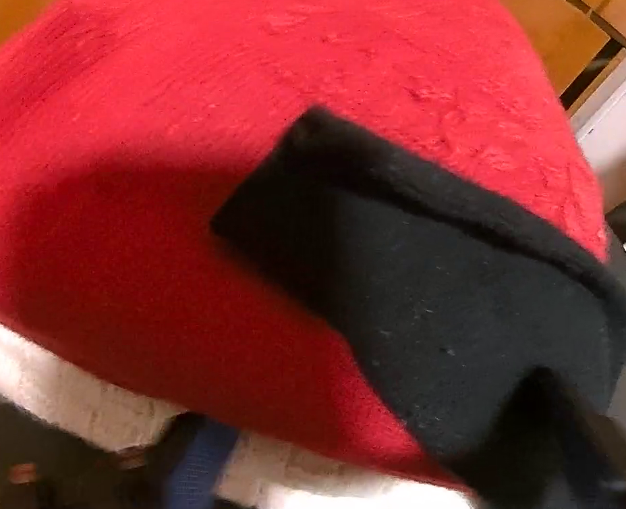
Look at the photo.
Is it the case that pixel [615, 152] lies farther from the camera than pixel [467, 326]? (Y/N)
Y
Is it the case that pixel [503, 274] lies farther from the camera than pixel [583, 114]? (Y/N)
N
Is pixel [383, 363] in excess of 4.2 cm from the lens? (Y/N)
Y
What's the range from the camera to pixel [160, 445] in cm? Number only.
8.1
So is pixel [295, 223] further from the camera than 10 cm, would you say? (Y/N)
N
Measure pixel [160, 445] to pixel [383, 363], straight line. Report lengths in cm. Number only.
5.4
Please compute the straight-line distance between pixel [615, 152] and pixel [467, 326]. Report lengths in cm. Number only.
128.7
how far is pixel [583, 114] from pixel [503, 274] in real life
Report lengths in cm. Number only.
118.8
